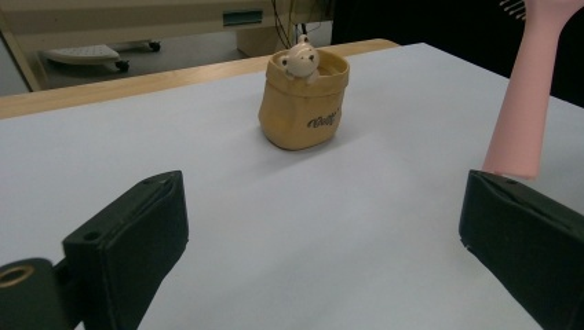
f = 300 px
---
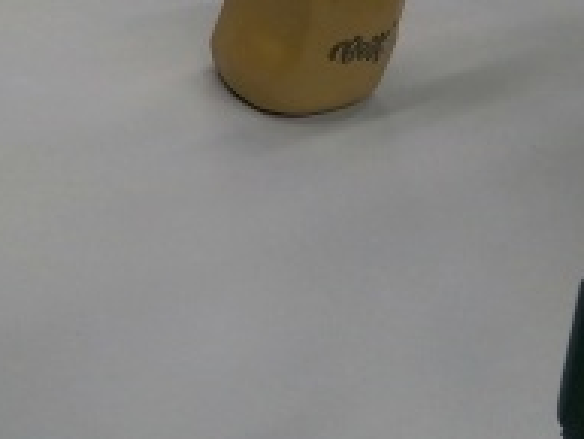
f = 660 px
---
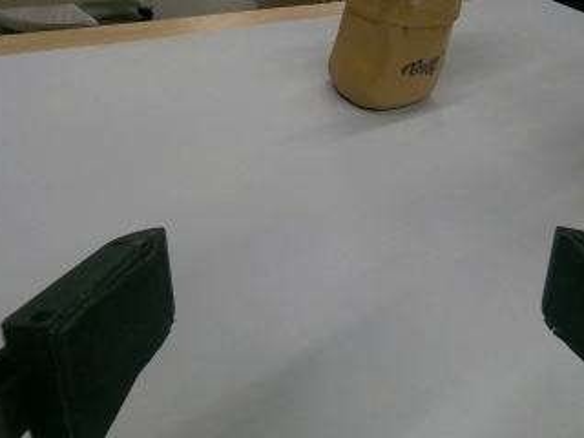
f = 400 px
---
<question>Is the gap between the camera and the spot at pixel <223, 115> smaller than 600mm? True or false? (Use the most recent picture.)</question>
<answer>true</answer>
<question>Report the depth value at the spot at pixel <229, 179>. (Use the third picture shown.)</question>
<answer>221mm</answer>
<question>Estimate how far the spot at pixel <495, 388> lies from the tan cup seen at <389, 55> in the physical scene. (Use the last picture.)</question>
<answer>205mm</answer>
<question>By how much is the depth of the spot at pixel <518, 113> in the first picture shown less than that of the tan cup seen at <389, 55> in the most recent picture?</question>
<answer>69mm</answer>
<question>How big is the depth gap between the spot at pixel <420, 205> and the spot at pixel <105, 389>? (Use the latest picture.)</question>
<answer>149mm</answer>
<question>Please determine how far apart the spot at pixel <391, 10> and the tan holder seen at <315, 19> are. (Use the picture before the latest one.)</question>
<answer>39mm</answer>
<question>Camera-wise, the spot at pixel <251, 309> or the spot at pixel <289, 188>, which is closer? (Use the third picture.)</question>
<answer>the spot at pixel <251, 309></answer>
